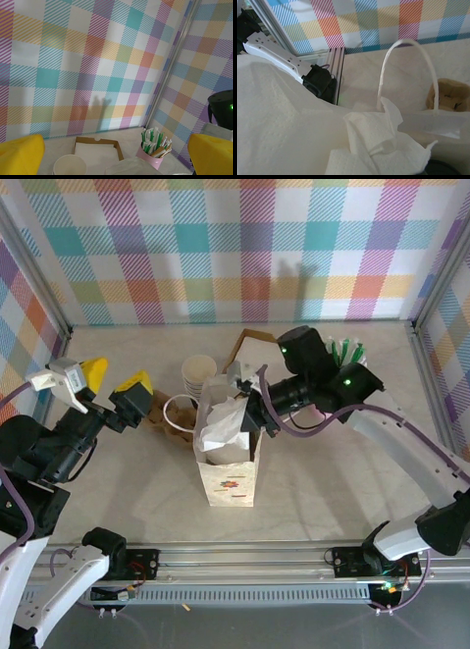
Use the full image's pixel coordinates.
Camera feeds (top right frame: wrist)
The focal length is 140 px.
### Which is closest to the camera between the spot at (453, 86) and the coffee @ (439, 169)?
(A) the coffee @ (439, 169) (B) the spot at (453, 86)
(A)

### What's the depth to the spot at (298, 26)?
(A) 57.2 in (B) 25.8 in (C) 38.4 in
(B)

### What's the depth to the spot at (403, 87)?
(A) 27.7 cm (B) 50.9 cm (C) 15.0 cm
(B)

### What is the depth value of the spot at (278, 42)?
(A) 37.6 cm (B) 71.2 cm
(B)

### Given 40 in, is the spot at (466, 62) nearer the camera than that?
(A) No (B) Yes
(B)

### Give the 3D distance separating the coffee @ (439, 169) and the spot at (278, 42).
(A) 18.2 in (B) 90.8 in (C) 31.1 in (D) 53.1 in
(C)

